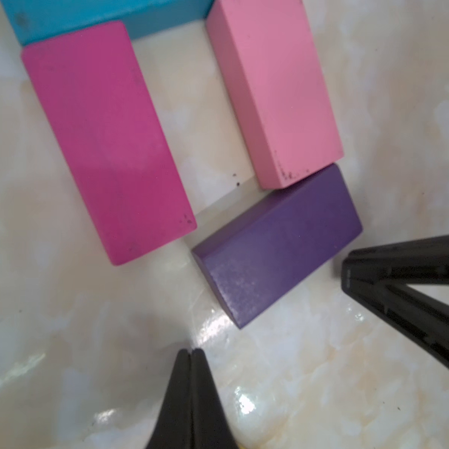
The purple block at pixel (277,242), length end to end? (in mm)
around 61mm
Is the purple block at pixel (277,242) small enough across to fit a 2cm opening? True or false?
false
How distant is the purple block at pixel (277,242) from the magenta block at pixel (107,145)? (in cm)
around 6.3cm
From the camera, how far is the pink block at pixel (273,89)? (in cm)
around 8.3cm
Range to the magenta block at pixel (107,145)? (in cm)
around 7.2cm
